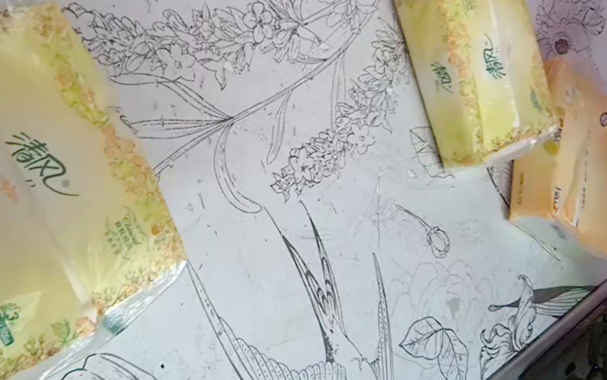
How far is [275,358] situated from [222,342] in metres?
0.034

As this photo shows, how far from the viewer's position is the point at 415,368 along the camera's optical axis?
0.349 m

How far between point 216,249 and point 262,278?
32 mm

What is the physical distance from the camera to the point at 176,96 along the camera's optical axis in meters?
0.271

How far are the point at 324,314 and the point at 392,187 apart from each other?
0.093 meters

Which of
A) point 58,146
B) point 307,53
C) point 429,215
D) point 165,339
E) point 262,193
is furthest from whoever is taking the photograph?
point 429,215

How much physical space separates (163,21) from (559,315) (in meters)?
0.374

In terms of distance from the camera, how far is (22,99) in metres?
0.196

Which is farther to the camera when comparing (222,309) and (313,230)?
(313,230)

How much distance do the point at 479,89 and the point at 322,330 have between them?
0.177 m

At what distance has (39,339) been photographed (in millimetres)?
195

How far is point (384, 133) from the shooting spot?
35.5 cm

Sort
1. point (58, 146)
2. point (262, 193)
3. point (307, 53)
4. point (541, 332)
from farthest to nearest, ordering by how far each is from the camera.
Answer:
point (541, 332) > point (307, 53) > point (262, 193) > point (58, 146)

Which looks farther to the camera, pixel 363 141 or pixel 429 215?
pixel 429 215

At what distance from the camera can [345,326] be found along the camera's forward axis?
0.320m

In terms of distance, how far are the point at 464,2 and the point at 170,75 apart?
201 millimetres

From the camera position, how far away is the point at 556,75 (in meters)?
0.421

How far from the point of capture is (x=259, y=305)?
0.289m

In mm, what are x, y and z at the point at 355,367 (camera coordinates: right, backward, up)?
(29, -322, -98)

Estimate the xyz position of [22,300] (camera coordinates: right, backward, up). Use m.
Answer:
(-0.106, -0.192, -0.038)

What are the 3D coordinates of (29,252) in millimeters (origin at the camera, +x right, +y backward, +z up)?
(-105, -194, -22)

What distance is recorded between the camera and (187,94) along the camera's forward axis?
274 millimetres

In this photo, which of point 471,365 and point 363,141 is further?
point 471,365
